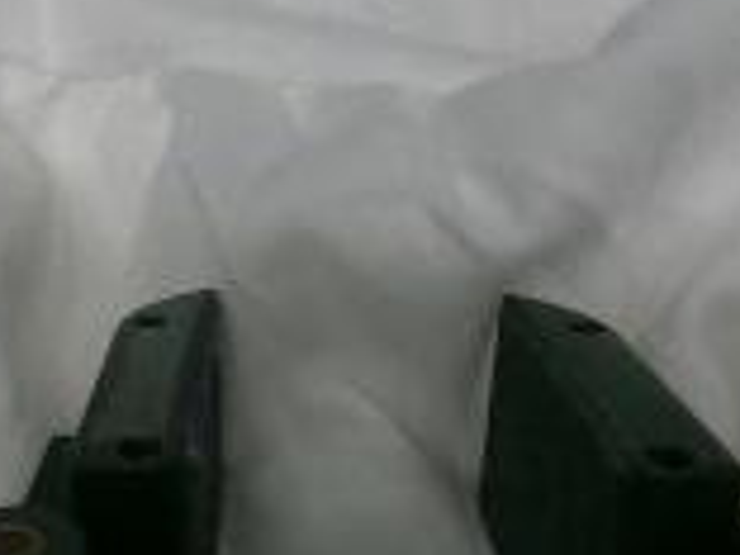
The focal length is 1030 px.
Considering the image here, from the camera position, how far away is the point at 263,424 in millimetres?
124

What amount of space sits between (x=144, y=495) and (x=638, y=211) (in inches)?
3.37

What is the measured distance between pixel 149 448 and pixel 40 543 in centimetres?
1.2

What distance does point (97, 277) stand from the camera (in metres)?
0.14

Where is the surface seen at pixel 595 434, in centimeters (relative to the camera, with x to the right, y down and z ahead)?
(1.7, 1.2, 8.1)

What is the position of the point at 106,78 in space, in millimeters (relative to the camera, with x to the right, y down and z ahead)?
(-42, -32, 163)

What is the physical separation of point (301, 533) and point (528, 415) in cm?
3.1

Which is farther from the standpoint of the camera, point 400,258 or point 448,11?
point 448,11

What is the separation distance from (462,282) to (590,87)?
0.127ft

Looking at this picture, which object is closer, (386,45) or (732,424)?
(732,424)

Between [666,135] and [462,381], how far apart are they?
0.05 meters

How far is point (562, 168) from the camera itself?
137 mm

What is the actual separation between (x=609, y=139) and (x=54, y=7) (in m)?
0.09

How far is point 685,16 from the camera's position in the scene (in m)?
0.16

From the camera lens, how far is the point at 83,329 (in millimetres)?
138

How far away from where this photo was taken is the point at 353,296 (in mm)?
131

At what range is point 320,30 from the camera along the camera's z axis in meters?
0.17

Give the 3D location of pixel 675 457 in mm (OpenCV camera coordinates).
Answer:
(22, 14, 79)

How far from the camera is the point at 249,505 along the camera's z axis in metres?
0.12

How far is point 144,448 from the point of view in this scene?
78 mm
